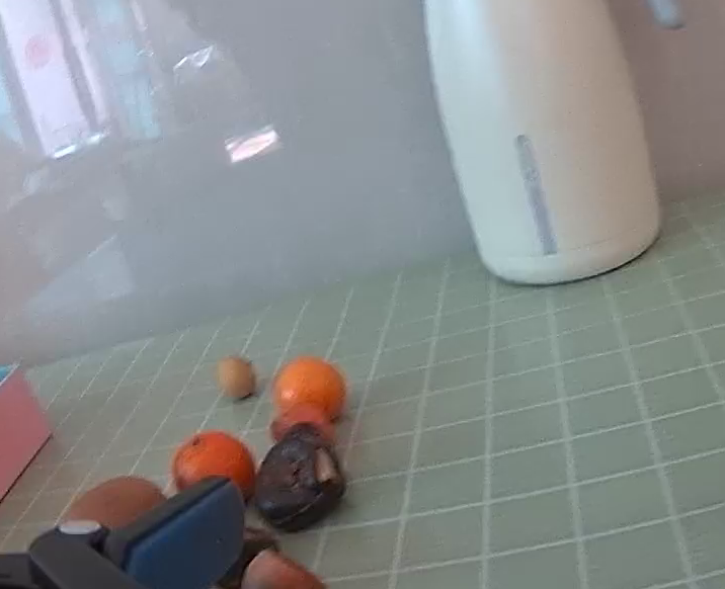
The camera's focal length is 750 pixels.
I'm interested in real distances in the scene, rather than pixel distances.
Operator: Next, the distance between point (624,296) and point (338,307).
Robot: 21.9 centimeters
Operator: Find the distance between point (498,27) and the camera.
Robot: 42.4 centimeters
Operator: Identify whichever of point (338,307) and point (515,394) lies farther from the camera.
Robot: point (338,307)
